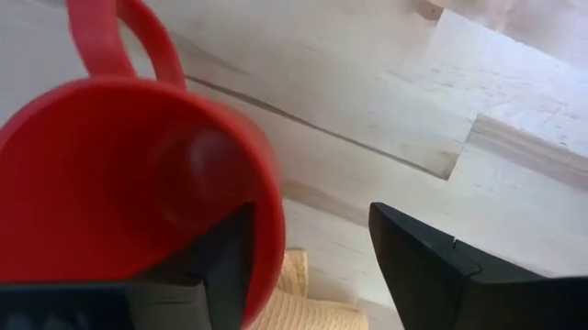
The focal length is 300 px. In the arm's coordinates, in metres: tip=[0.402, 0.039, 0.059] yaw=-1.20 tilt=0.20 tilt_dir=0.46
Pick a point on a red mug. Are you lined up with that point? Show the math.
Red mug: pixel (133, 160)
Spot straight below the gripper: (314, 178)
Offset right in the picture ≈ -0.090 m
Offset up in the picture ≈ 0.015 m
Picture right, in the arm's axes = (cos(yaw), sin(yaw)) = (cos(-1.20), sin(-1.20)) = (0.362, -0.932)
Picture up, in the arm's axes = (-sin(yaw), cos(yaw)) = (0.932, 0.362)
Move = offset right × picture right + offset up × picture up = -0.090 × (0.362, -0.932) + 0.015 × (0.932, 0.362) = (-0.019, 0.089) m
Target = tip + move = (0.402, 0.039) + (-0.019, 0.089) = (0.383, 0.128) m
Length of the move = √((-0.019)² + 0.089²) = 0.091 m
Lined up (within 0.02 m)? 0.091 ≥ 0.02, so no
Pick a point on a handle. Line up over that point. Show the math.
Handle: pixel (98, 50)
Spot straight below the gripper: (314, 178)
Offset right in the picture ≈ -0.084 m
Offset up in the picture ≈ 0.060 m
Picture right, in the arm's axes = (cos(yaw), sin(yaw)) = (cos(-1.20), sin(-1.20)) = (0.362, -0.932)
Picture up, in the arm's axes = (-sin(yaw), cos(yaw)) = (0.932, 0.362)
Move = offset right × picture right + offset up × picture up = -0.084 × (0.362, -0.932) + 0.060 × (0.932, 0.362) = (0.026, 0.100) m
Target = tip + move = (0.402, 0.039) + (0.026, 0.100) = (0.428, 0.139) m
Length of the move = √(0.026² + 0.100²) = 0.103 m
Lined up before the move (within 0.02 m)? 0.103 ≥ 0.02, so no
